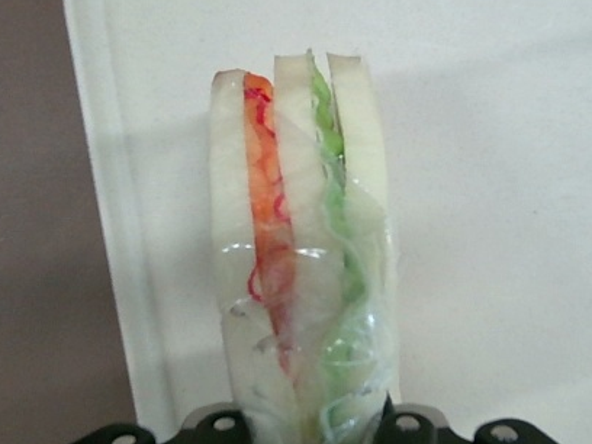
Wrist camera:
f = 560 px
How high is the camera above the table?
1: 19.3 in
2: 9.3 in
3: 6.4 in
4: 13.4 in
2

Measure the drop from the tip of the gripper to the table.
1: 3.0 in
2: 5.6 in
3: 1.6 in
1

